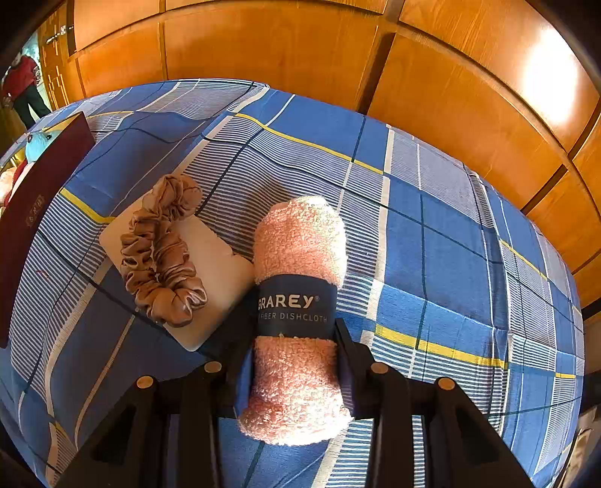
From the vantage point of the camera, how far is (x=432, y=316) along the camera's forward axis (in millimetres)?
142

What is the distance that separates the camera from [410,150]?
0.237 meters

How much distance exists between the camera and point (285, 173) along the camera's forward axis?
0.595ft

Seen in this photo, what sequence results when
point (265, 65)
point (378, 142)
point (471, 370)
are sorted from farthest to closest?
1. point (265, 65)
2. point (378, 142)
3. point (471, 370)

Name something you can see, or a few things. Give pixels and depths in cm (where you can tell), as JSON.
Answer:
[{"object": "rolled pink dishcloth", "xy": [301, 248], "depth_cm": 10.7}, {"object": "brown scrunchie", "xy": [162, 259], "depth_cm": 9.4}, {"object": "dark red box lid", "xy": [34, 202]}]

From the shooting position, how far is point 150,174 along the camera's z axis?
0.162 meters

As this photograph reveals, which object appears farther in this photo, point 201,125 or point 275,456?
point 201,125

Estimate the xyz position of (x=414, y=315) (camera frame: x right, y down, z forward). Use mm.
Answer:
(81, 37, 141)

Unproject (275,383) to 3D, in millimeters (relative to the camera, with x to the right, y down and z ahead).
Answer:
(-8, 49, 84)

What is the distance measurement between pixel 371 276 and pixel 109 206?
0.212 m

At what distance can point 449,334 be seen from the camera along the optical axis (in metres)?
0.138

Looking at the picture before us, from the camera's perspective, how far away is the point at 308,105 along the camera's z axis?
0.240m

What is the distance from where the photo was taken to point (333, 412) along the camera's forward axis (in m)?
0.081

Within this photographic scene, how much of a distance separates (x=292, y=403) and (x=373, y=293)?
8.9 centimetres

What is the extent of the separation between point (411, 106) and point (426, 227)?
21.9 centimetres

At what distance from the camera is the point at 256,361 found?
9.2 centimetres

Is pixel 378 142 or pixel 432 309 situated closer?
pixel 432 309

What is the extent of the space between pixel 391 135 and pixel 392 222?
0.487ft
